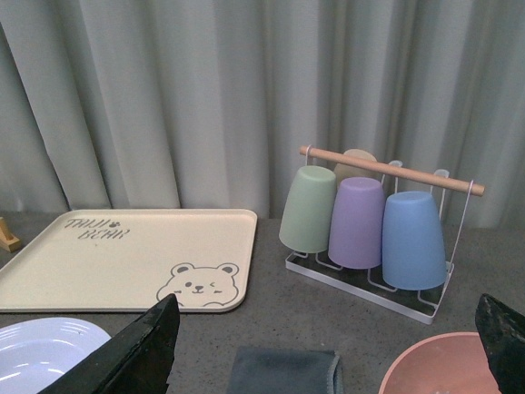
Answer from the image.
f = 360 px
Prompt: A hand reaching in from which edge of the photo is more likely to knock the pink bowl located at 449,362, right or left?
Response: right

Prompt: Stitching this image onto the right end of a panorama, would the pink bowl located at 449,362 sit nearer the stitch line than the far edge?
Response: no

